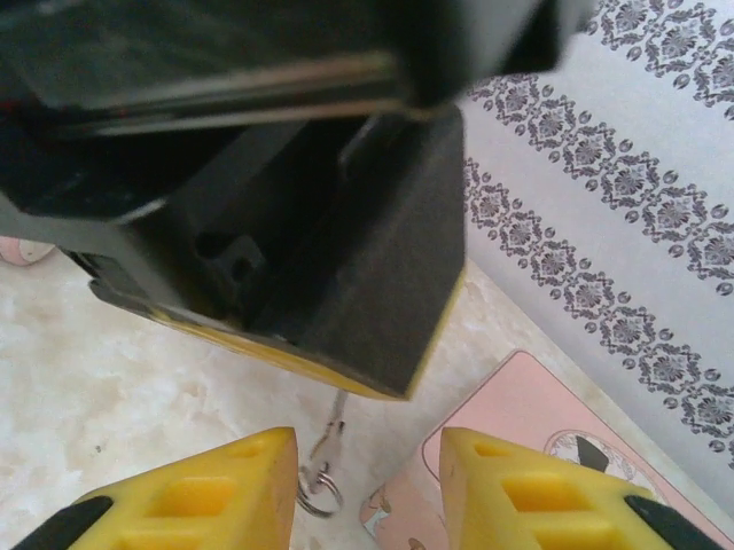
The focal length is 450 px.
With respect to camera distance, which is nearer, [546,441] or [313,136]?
[313,136]

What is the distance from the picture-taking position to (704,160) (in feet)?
1.537

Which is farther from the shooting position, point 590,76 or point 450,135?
point 590,76

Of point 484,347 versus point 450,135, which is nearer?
point 450,135

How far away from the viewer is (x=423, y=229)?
0.077m

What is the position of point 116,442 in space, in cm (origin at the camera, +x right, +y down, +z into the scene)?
(-15.3, 9.9, 27.2)

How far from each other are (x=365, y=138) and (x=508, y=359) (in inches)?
13.13

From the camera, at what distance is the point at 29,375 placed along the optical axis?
10.92 inches

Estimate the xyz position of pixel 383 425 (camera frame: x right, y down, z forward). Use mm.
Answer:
(13, 120, 370)

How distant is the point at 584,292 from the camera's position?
56.9cm

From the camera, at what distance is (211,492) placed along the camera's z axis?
0.234 feet

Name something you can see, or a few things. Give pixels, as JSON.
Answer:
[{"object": "key", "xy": [334, 427]}]

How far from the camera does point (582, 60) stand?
0.531 meters

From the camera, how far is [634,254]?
52.5cm

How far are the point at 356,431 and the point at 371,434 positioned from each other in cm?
1.3

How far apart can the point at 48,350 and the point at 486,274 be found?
0.521 meters

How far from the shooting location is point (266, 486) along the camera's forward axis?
0.067 m

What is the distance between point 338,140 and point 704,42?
0.564m
